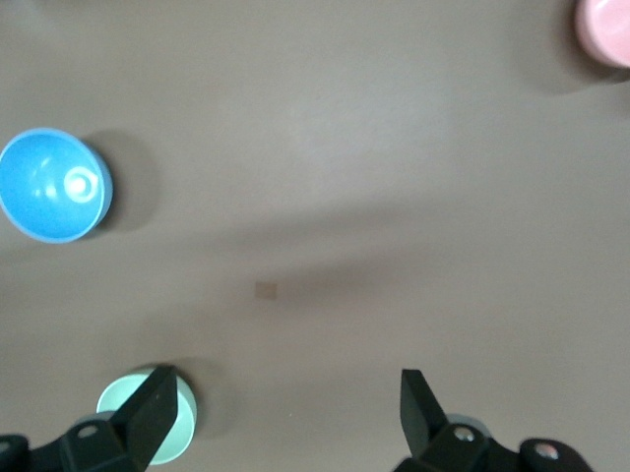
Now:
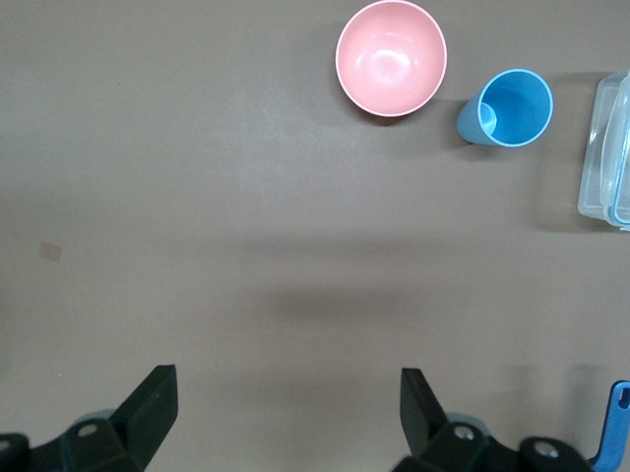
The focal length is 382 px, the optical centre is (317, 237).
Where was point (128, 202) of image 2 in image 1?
[342, 222]
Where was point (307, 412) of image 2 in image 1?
[564, 413]
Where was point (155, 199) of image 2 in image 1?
[371, 213]
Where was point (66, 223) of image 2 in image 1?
[278, 258]
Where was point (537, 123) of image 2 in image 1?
out of view
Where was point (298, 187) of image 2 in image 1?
[529, 170]
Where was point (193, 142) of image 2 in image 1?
[405, 143]
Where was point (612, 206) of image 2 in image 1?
out of view
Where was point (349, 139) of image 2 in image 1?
[582, 104]
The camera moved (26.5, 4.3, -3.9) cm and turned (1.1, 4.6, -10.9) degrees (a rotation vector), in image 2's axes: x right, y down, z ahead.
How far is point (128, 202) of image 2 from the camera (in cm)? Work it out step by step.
In image 1: (342, 222)
Lens distortion: small
Without the rotation = (342, 222) rotated by (-1.1, -4.6, 10.9) degrees = (313, 231)
Parallax in x = 313 - 128 = 185 px
Pixels from centre = 313 - 317 = -4 px
Depth = (focal length × move right - pixels from centre × move ahead) / parallax = (382 × 26.5 - (-4) × (-3.9)) / 185 = (10123 - 15.6) / 185 = 10107.4 / 185 = 54.6 cm
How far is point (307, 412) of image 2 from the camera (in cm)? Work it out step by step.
In image 1: (564, 413)
Lens distortion: small
Without the rotation = (564, 413) rotated by (-1.1, -4.6, 10.9) degrees = (489, 454)
Parallax in x = 489 - 307 = 182 px
Pixels from centre = 489 - 317 = 172 px
Depth = (focal length × move right - pixels from centre × move ahead) / parallax = (382 × 26.5 - 172 × (-3.9)) / 182 = (10123 - (-670.8)) / 182 = 10793.8 / 182 = 59.3 cm
